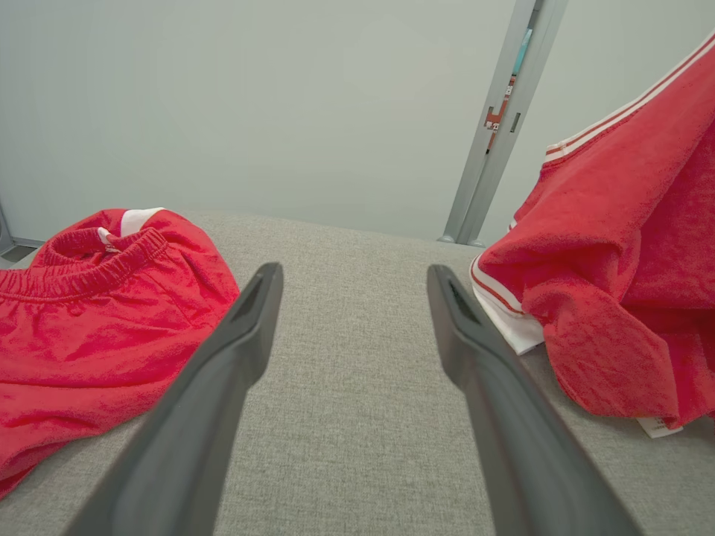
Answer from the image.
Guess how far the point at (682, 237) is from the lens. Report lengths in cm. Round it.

Approximately 23 centimeters.

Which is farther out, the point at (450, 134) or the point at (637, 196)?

Looks like the point at (450, 134).

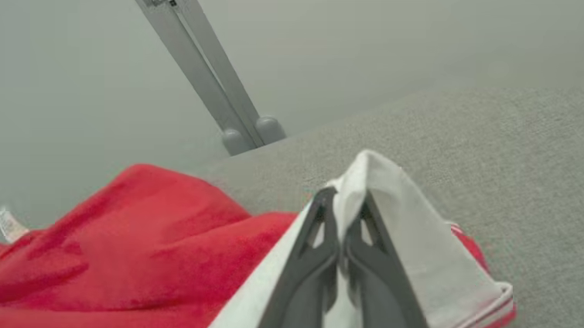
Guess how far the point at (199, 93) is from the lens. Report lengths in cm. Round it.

Approximately 65 centimeters.

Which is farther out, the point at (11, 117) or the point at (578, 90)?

Looks like the point at (11, 117).

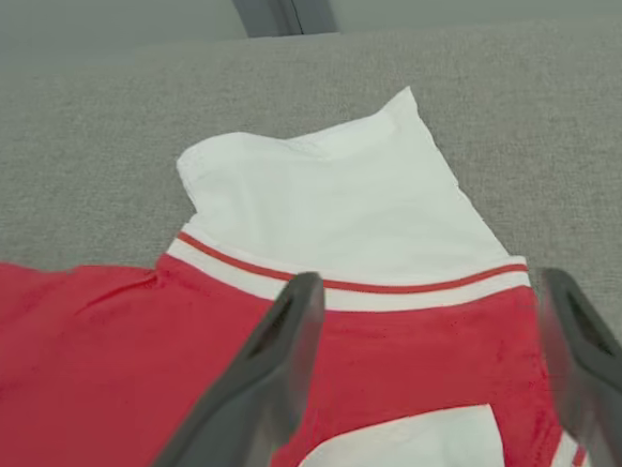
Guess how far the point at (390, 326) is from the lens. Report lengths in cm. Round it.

Approximately 22 centimeters.

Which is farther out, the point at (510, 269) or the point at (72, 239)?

Looks like the point at (72, 239).

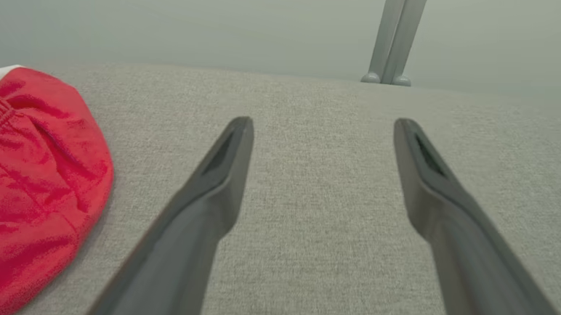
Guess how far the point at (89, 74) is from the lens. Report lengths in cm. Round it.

Approximately 36 centimeters.

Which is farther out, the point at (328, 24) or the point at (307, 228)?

Looks like the point at (328, 24).

